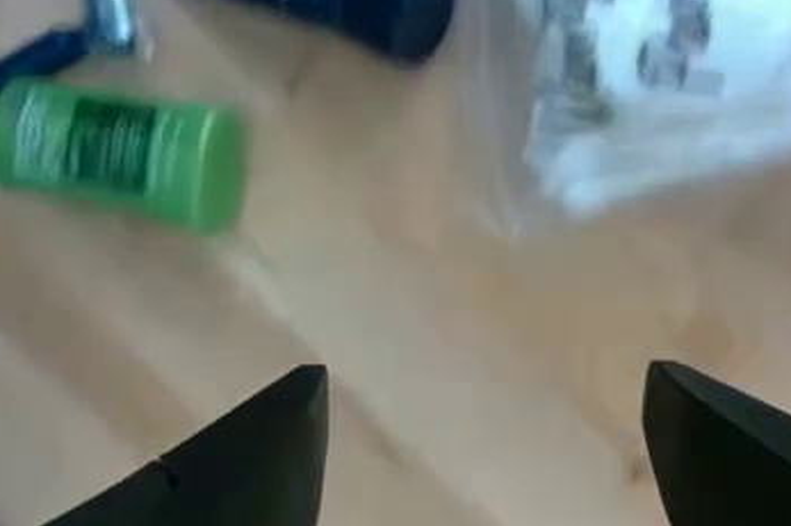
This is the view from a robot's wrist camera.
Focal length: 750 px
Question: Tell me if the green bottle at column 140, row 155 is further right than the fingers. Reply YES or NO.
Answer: NO

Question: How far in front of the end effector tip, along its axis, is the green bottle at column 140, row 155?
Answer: 118 mm

